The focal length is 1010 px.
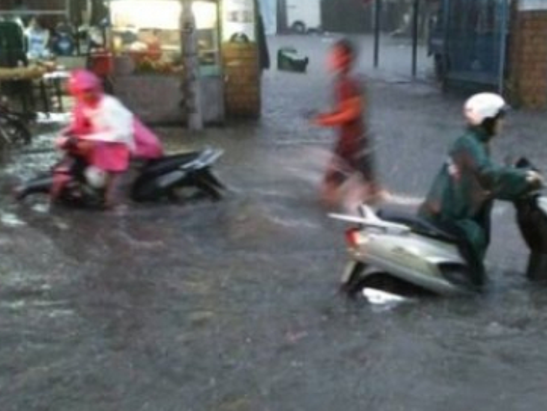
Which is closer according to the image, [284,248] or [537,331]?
[537,331]

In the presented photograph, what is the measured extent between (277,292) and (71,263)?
192 centimetres

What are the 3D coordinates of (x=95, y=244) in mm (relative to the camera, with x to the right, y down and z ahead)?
(-1539, 345, 9072)

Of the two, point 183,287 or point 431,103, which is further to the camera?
point 431,103

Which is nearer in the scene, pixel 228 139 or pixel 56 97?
pixel 228 139

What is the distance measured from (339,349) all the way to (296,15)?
155ft

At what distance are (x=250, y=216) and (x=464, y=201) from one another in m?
3.38

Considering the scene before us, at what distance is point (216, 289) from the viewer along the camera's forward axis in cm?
760

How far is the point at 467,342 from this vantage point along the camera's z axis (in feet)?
20.5

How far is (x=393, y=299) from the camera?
7.09 metres

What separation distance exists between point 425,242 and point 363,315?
670mm

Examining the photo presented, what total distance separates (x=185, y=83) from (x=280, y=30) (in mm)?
35303

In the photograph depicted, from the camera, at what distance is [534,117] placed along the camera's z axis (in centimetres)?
1730

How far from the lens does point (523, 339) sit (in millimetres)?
6286

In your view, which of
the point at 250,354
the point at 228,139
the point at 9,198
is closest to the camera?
the point at 250,354

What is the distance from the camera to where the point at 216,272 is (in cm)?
804

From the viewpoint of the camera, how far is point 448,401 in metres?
5.34

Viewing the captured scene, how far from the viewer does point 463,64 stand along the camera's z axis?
20865 mm

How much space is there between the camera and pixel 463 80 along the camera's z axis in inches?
820

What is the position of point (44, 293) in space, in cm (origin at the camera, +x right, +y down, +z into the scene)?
(-167, 66, 763)

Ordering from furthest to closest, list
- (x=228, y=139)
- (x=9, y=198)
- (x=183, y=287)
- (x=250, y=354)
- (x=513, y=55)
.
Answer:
(x=513, y=55) > (x=228, y=139) > (x=9, y=198) > (x=183, y=287) > (x=250, y=354)

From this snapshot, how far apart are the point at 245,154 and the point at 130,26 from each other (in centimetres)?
396

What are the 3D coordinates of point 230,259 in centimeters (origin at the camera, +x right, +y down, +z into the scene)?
(-35, 45, 844)
